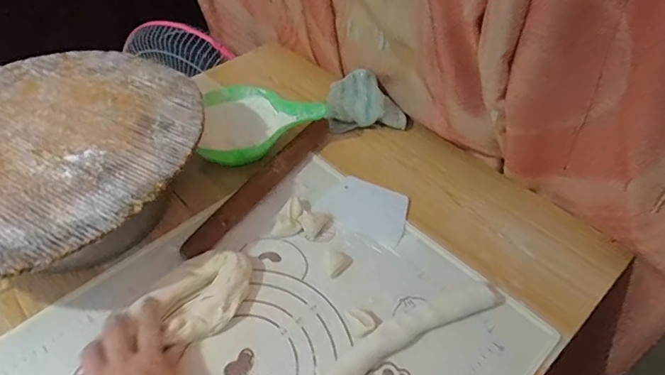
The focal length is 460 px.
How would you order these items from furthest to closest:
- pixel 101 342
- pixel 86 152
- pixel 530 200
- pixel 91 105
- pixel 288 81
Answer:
pixel 288 81, pixel 530 200, pixel 91 105, pixel 86 152, pixel 101 342

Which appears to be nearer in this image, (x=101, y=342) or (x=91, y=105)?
(x=101, y=342)

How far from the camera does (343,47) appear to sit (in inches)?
29.43

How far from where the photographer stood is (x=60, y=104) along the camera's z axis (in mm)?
546

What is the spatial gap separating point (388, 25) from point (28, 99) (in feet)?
1.54

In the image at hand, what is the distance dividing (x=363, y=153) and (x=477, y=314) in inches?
11.23

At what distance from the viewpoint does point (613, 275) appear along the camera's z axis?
51.6cm

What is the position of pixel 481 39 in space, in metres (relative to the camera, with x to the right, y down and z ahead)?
(0.162, -0.161, 0.498)

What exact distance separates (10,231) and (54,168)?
0.266 ft

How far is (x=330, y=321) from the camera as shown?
485 millimetres

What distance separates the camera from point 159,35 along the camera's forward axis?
938 millimetres

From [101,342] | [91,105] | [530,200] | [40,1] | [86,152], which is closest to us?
[101,342]

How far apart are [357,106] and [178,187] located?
0.29 metres

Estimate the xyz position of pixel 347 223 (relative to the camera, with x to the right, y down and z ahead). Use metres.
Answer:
(0.018, 0.045, 0.576)

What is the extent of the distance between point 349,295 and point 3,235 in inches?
13.28

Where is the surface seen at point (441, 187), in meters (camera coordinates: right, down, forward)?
(0.147, 0.000, 0.617)

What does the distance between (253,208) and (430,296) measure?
0.24 meters

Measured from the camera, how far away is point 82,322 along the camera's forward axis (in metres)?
0.49

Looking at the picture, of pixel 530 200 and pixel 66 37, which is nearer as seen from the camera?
pixel 530 200

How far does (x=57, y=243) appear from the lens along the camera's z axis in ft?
1.32

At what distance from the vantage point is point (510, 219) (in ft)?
1.90

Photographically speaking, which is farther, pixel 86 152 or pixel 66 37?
pixel 66 37

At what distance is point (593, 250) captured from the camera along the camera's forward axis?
1.800 feet
